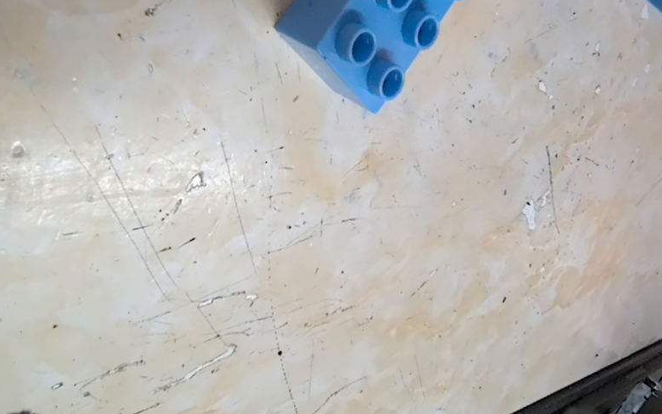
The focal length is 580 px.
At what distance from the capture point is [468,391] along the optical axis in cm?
33.1

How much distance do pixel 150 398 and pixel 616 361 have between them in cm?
42.8

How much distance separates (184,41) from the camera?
0.439 feet

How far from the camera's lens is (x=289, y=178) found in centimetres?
17.7

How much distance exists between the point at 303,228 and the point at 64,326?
76 mm

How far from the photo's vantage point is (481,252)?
0.274 metres

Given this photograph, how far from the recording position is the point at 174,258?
16.2cm

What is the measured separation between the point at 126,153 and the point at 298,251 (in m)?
0.073

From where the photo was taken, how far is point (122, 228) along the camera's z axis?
0.147 metres

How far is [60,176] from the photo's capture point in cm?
13.0

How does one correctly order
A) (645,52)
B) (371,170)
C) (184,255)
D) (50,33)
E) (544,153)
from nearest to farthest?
(50,33)
(184,255)
(371,170)
(544,153)
(645,52)

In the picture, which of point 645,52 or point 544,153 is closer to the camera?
point 544,153

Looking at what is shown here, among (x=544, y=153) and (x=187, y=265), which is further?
(x=544, y=153)

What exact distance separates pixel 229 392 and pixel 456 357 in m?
0.139

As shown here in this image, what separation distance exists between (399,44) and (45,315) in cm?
11.2

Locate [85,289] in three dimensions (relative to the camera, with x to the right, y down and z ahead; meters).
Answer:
(-0.064, 0.019, 0.148)

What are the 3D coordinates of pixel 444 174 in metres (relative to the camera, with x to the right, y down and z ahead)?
(0.043, -0.013, 0.228)

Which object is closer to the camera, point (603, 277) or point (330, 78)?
point (330, 78)

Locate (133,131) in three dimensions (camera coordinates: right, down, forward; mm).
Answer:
(-48, -18, 136)

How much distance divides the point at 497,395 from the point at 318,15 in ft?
0.914

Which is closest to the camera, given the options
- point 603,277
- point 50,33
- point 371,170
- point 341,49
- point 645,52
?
point 50,33

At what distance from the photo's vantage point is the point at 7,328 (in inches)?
5.48

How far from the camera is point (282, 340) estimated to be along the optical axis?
0.209 meters
